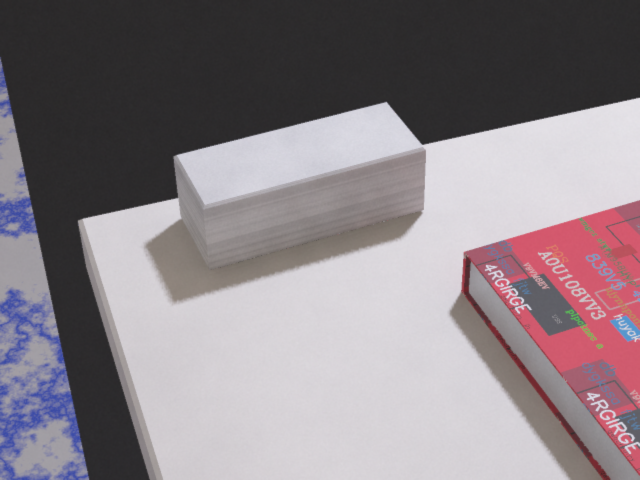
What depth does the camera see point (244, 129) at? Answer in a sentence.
The estimated depth of point (244, 129) from the camera is 84.6 cm.
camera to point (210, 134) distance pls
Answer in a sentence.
Relative to the camera, point (210, 134) sits at a depth of 83.9 cm.
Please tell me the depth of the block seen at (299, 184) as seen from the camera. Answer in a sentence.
The camera depth at the block seen at (299, 184) is 50.9 cm.
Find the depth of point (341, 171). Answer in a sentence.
In camera coordinates, point (341, 171) has a depth of 51.4 cm.
